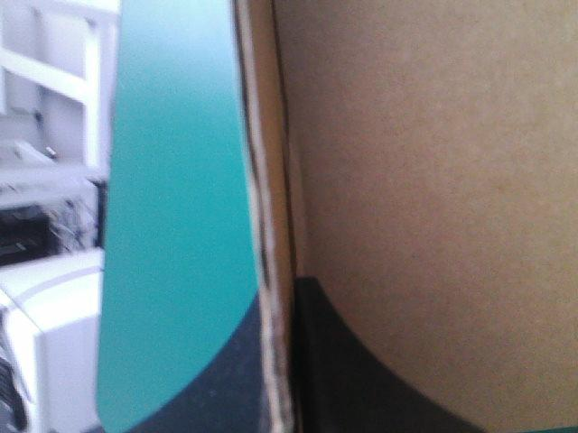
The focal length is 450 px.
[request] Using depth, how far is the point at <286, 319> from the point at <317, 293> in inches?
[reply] 0.4in.
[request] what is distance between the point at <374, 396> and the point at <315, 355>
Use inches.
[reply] 0.6in.
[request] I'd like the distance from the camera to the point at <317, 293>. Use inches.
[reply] 4.1in.
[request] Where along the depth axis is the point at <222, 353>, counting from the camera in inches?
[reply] 3.2in.
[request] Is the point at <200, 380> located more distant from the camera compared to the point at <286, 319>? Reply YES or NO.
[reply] NO.
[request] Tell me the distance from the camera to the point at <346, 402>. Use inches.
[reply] 2.5in.
